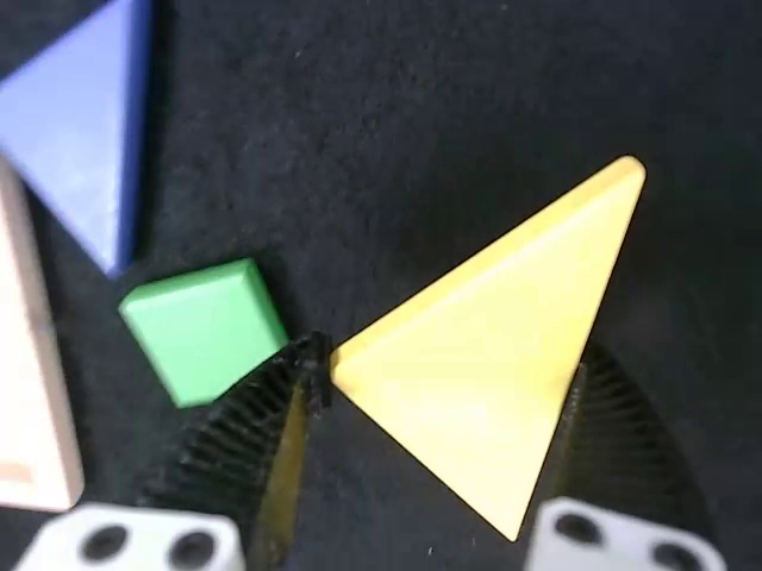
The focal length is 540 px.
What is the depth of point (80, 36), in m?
0.107
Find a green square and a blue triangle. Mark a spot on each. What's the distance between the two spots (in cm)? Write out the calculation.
Green square: pixel (205, 326), depth ≈ 13.4 cm
Blue triangle: pixel (73, 106), depth ≈ 11.4 cm
Offset in the image plane ≈ 5.2 cm
Depth offset = 13.4 - 11.4 = 2.0 cm
Straight-line distance = √(offset in the image plane² + depth offset²) = √(5.2² + 2.0²) = 5.6 cm
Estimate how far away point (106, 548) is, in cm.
7.2
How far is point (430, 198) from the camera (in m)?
0.128
